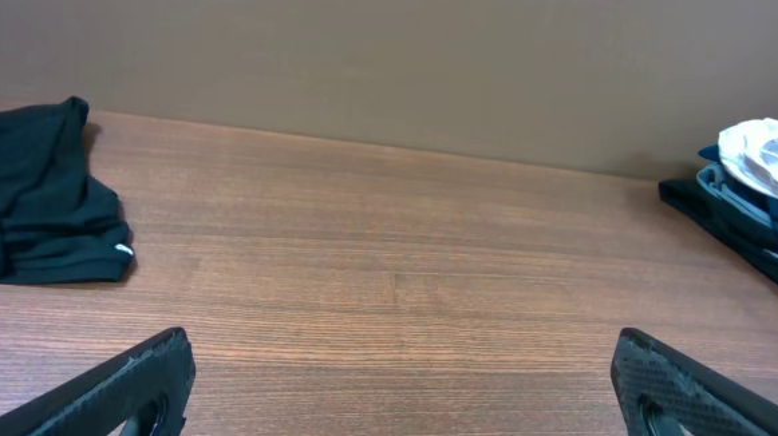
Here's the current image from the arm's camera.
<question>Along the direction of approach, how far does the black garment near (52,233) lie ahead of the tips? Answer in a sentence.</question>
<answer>That'd be 21.0 centimeters.</answer>
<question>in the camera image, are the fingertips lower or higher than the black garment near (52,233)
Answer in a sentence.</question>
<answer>The fingertips are lower in the camera image.</answer>
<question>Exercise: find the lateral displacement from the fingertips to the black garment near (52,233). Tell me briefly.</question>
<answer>About 26.9 centimeters to the left.</answer>
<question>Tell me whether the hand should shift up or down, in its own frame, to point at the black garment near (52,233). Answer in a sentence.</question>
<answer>Move the gripper down.</answer>
